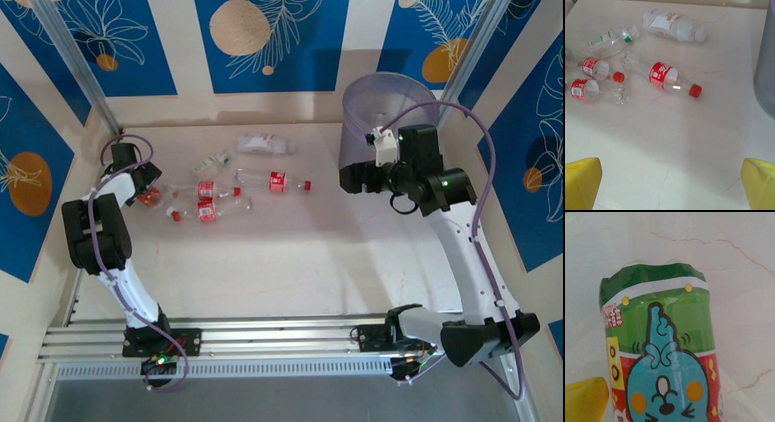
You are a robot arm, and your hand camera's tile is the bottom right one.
distance from fingertips to the colourful bottle at [661, 345]: 0.030m
move to the multicoloured bottle at [664, 360] in tool frame: 0.014m left, 0.021m up, 0.005m back
